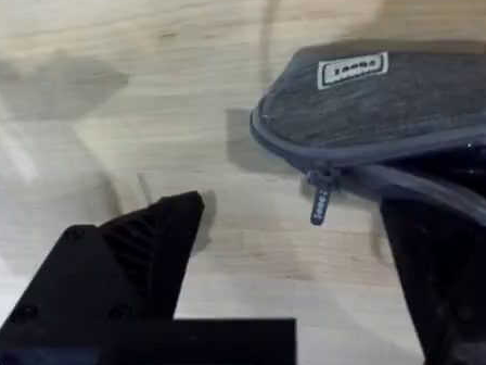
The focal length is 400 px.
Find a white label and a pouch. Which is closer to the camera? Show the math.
White label: pixel (339, 71), depth ≈ 20.8 cm
Pouch: pixel (360, 110), depth ≈ 18.5 cm
Comparison: 18.5 < 20.8
Answer: pouch
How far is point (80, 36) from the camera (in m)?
0.285
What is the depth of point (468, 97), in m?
0.164
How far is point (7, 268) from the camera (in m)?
0.400
